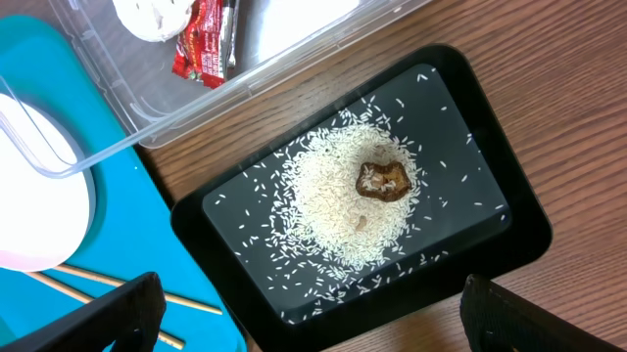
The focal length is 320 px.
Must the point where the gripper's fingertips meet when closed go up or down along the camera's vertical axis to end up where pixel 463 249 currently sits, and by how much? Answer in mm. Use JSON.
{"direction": "down", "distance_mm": 34}

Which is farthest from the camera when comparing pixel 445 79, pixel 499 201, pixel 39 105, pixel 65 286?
pixel 65 286

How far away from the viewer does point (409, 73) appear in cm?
25.9

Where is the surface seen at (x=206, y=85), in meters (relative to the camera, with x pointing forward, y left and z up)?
(0.266, 0.088, 0.075)

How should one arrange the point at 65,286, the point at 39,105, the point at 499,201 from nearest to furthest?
the point at 499,201
the point at 39,105
the point at 65,286

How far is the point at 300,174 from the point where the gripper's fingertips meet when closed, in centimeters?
20.0

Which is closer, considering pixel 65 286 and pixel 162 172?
pixel 162 172

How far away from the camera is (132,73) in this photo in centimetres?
28.8

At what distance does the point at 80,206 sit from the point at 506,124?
406mm

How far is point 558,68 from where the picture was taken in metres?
0.247

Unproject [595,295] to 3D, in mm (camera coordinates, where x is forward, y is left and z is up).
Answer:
(289, -261, -111)

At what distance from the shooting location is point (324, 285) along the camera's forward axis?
0.318 m

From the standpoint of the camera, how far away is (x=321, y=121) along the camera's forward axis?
0.915 ft

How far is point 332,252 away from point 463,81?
7.35 inches

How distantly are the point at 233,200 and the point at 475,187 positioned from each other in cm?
22.1

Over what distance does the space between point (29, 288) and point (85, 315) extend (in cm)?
42.6

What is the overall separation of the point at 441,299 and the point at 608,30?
0.805ft

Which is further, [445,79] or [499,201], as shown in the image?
[499,201]

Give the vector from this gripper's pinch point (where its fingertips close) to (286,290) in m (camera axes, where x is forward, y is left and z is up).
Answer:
(0.231, 0.025, -0.084)

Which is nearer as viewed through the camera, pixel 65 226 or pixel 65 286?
pixel 65 226

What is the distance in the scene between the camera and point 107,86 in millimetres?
291

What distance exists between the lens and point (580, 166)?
26.3 centimetres

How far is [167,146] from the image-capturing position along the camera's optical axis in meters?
0.307

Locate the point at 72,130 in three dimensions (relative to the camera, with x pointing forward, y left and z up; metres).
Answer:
(0.310, 0.235, 0.044)

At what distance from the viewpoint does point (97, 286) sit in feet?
1.163

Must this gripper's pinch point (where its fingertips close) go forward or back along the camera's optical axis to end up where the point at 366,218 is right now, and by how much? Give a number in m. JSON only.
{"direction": "forward", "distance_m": 0.194}

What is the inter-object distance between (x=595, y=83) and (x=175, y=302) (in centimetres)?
43.9
